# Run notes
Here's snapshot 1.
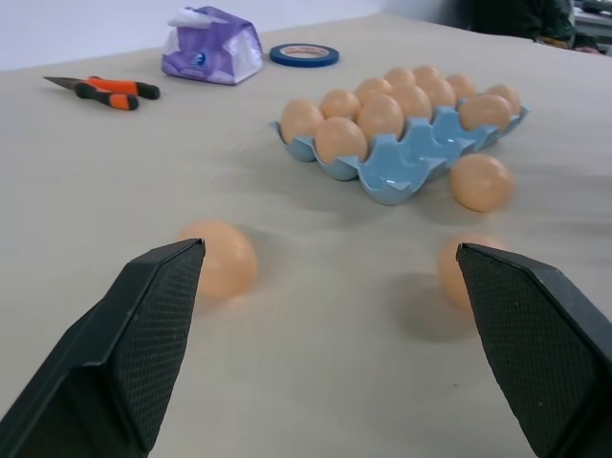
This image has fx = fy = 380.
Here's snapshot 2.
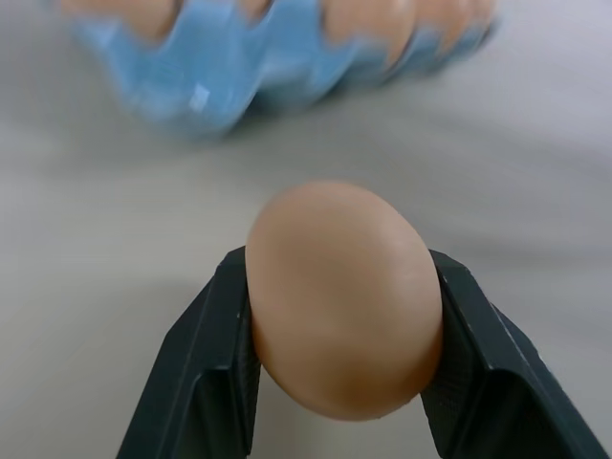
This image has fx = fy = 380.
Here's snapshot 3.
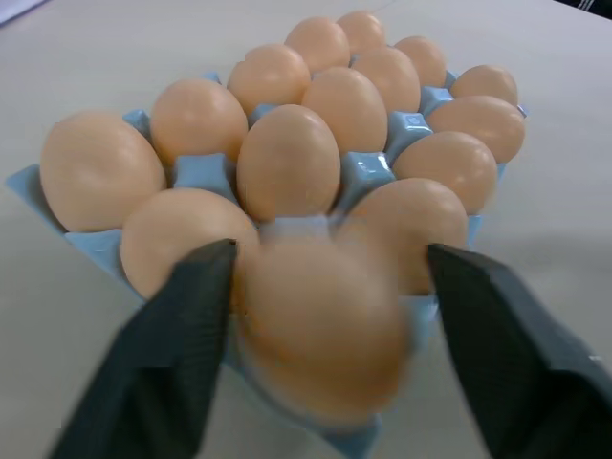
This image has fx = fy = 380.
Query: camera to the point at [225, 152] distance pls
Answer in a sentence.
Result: Along the camera's viewing axis, the point at [225, 152] is 15.2 centimetres out.
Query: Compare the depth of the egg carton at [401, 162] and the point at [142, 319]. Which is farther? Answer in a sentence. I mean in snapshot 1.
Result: Comparing the egg carton at [401, 162] with the point at [142, 319], the object at greater depth is the egg carton at [401, 162].
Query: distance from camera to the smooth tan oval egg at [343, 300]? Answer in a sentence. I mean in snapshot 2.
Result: The camera sees the smooth tan oval egg at [343, 300] at a depth of 6.4 centimetres.
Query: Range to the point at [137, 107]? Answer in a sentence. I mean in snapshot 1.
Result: Seen from the camera, the point at [137, 107] lies at a depth of 41.7 centimetres.
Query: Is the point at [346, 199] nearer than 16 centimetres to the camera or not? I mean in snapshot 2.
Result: Yes.
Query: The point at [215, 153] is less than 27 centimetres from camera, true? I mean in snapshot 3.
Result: Yes.
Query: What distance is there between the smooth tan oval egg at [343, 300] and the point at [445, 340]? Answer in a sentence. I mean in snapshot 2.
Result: The Euclidean distance from the smooth tan oval egg at [343, 300] to the point at [445, 340] measures 2.1 centimetres.
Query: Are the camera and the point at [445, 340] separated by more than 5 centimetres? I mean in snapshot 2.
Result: Yes.
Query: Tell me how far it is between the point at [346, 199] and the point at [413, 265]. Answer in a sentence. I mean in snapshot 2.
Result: Measured point to point, the point at [346, 199] and the point at [413, 265] are 1.8 centimetres apart.
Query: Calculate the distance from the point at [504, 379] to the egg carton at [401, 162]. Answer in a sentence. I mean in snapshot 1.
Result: A string stretched from the point at [504, 379] to the egg carton at [401, 162] would measure 22.1 centimetres.
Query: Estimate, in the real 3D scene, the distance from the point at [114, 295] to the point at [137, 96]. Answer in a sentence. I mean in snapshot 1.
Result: In the real scene, the point at [114, 295] and the point at [137, 96] are separated by 44.3 centimetres, point to point.
